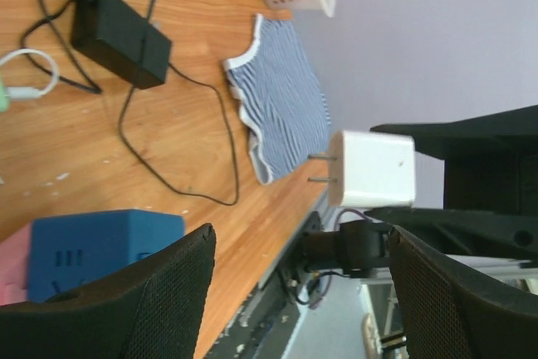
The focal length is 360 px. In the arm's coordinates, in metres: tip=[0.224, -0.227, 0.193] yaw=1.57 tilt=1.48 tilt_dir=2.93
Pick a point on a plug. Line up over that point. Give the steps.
Plug: pixel (369, 157)
Spot straight below the gripper: (28, 265)
Offset right in the image ≈ 0.034 m
Offset up in the image ≈ 0.048 m
Image right, in the arm's axes = (cos(yaw), sin(yaw)) = (cos(1.57), sin(1.57)) = (0.001, 1.000)
Image up, in the arm's axes = (-sin(yaw), cos(yaw)) = (-1.000, 0.001)
Move = offset right × image right + offset up × image up = 0.034 × (0.001, 1.000) + 0.048 × (-1.000, 0.001) = (-0.048, 0.034) m
Target = tip + move = (0.224, -0.227) + (-0.048, 0.034) = (0.176, -0.193) m
Distance to move = √((-0.048)² + 0.034²) = 0.059 m
Lined up already (within 0.02 m)? 0.059 ≥ 0.02, so no
